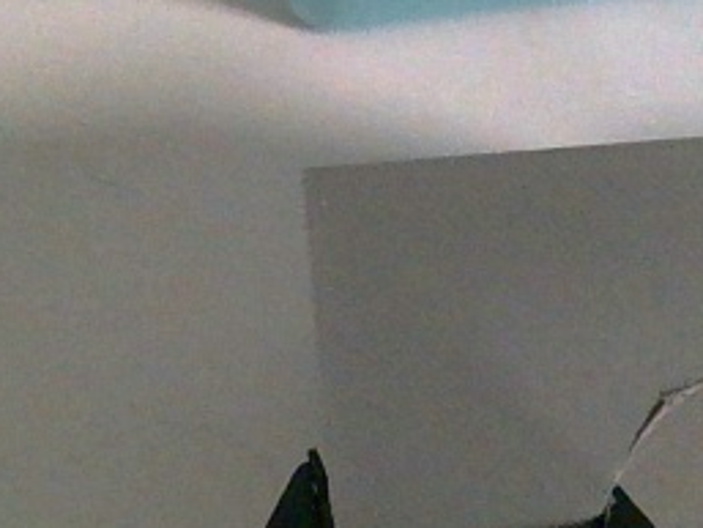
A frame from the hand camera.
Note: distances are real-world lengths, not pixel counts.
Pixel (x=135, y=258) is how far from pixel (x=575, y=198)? 12.6 cm.
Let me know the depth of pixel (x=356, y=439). 9.1 cm.
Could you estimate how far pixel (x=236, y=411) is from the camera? 19.8 cm.
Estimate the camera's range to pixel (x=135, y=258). 20.5 cm.
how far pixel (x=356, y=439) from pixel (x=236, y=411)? 11.0 cm.
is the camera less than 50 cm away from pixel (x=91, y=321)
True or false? True.
